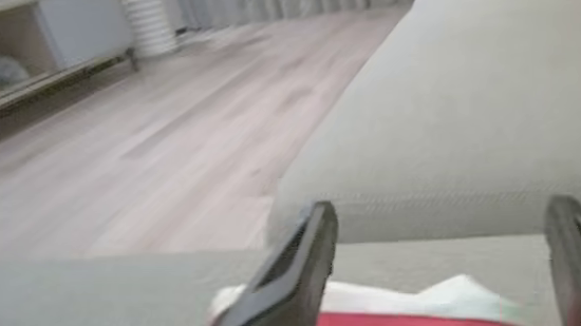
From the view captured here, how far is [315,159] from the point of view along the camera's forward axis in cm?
62.6

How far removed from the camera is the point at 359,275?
348 mm

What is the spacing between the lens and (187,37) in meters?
3.954

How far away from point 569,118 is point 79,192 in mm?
1514

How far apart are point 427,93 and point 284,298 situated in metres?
0.625

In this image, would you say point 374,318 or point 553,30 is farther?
point 553,30

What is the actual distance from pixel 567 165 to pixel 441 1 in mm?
941

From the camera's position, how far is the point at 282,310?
3.29 inches

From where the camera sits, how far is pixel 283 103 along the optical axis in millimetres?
2020

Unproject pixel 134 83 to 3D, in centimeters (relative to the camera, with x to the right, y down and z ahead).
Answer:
(-75.0, -39.4, 292.3)

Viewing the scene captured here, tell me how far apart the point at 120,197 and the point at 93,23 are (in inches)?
61.12

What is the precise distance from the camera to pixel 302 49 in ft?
9.224

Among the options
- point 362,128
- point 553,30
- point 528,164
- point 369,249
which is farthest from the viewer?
point 553,30

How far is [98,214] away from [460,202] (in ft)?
4.074

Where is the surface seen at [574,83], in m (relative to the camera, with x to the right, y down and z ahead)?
(0.343, -0.100, 0.583)

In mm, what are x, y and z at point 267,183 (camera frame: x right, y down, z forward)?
(-53, 54, 1439)

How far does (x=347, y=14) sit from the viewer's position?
348.4 cm

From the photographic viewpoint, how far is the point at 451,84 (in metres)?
0.674

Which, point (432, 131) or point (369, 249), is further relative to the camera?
point (432, 131)

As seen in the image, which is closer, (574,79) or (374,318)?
(374,318)

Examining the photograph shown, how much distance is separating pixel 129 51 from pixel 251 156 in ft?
5.962

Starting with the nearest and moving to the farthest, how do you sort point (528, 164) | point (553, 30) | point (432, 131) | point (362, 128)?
point (528, 164), point (432, 131), point (362, 128), point (553, 30)

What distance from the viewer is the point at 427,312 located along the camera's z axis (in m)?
0.183
